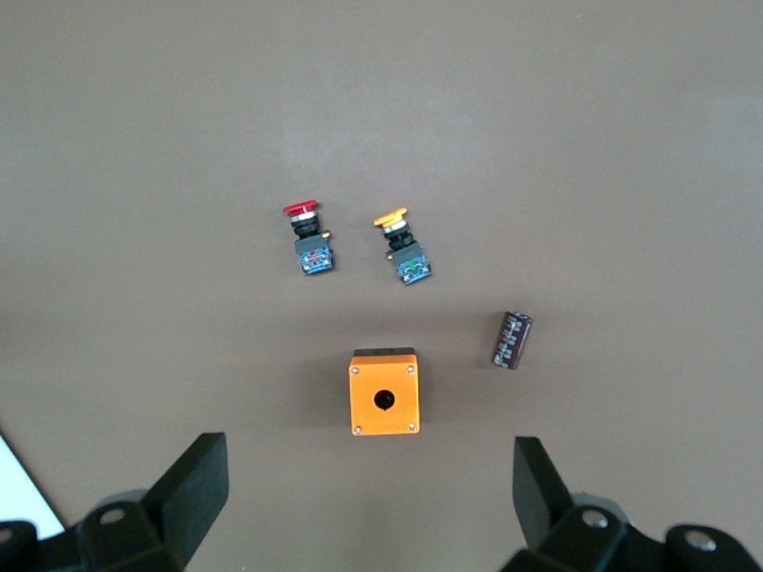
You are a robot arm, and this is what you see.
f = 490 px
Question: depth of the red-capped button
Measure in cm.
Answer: 51.9 cm

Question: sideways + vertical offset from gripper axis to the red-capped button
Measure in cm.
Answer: Left 10.1 cm, then up 8.4 cm

